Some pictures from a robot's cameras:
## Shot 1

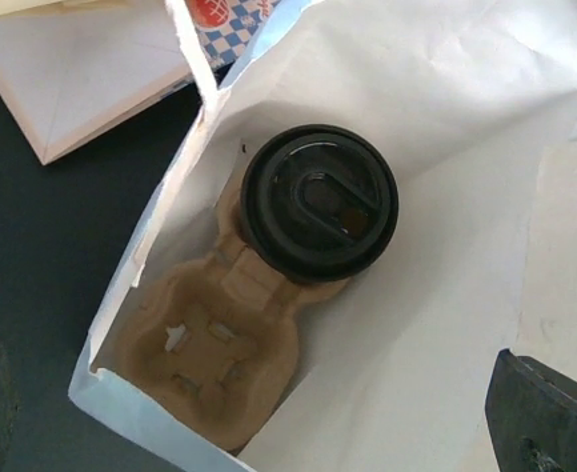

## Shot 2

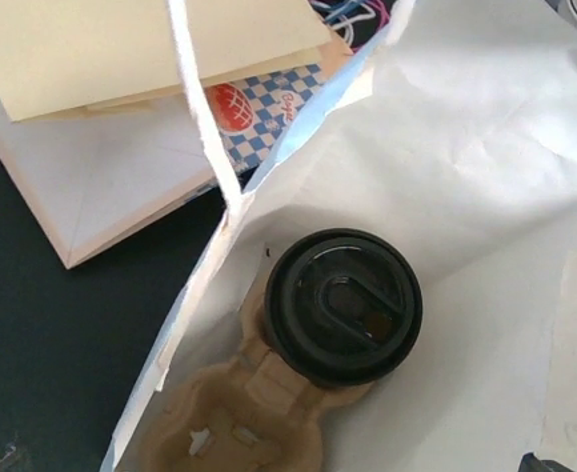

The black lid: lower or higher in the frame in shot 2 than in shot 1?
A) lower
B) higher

A

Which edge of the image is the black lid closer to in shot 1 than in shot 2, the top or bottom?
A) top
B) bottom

A

